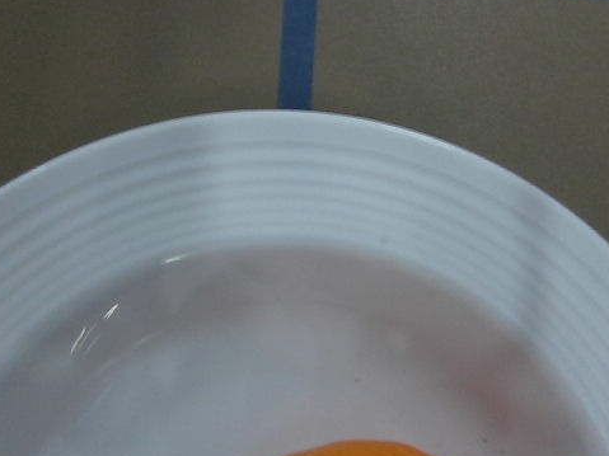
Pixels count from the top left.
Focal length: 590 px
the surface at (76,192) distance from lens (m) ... 0.131
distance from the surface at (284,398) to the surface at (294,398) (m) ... 0.003
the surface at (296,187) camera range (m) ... 0.137
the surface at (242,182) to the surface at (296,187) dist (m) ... 0.013
